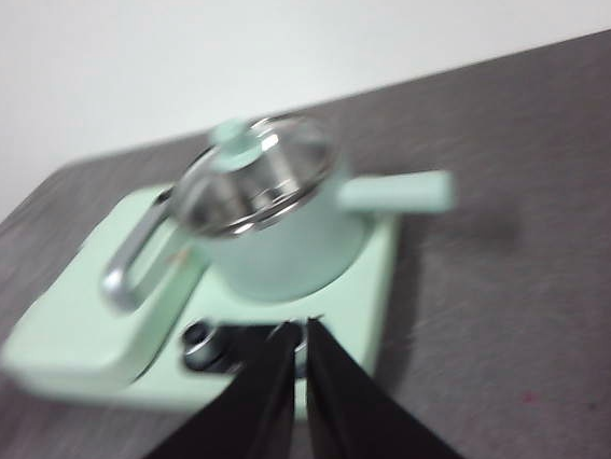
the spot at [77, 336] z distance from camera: 423 mm
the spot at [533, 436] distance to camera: 312 mm
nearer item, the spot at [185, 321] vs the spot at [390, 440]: The spot at [390, 440]
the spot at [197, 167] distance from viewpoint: 441 mm
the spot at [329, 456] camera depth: 91 mm
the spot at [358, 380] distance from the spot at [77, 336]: 398 mm
